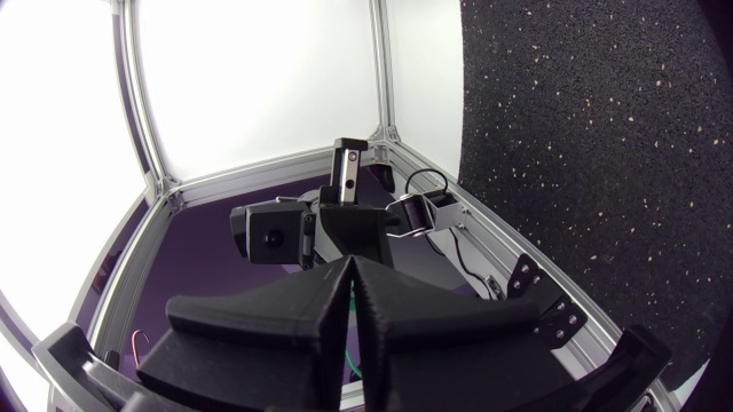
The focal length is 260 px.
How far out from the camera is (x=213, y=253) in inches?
65.49

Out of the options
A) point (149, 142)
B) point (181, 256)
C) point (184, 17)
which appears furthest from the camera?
point (181, 256)

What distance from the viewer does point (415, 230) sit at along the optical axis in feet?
1.443

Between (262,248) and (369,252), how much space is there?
90 millimetres

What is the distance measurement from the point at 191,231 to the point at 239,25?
181.2 cm

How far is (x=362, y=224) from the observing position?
180 mm

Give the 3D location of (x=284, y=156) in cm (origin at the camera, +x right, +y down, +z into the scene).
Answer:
(-22.2, -11.5, 78.7)

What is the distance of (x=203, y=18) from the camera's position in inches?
20.26

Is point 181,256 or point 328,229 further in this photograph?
point 181,256

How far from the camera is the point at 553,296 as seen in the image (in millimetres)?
257

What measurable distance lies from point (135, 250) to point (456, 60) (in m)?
0.810

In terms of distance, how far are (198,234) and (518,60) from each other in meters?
2.216

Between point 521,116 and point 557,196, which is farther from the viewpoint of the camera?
point 521,116

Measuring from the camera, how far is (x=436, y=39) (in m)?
0.464

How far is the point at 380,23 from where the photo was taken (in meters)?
0.645

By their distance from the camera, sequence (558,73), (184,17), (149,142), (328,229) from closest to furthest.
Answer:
1. (328,229)
2. (558,73)
3. (184,17)
4. (149,142)

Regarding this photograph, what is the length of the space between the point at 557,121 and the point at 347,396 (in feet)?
1.361

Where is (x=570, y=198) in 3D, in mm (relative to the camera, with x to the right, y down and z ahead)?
(285, 7, 258)

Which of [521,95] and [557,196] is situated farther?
[521,95]

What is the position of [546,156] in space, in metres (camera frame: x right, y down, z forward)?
(0.264, -0.051, 0.287)

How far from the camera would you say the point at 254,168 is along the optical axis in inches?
29.06

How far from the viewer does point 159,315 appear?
117.8cm

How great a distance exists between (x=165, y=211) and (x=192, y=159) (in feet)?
0.605
